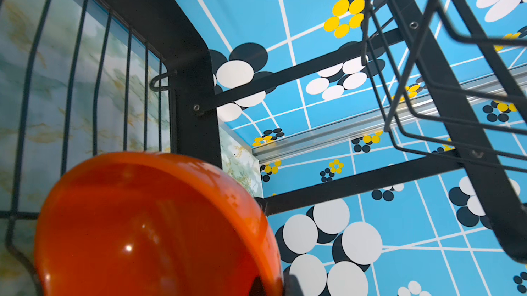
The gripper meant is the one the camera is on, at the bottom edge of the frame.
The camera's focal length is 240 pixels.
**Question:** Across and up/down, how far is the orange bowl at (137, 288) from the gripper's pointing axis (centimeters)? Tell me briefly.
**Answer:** Go 6.6 cm to the left and 2.2 cm down.

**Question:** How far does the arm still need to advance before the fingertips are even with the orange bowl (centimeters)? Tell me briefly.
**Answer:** 1.5 cm forward.

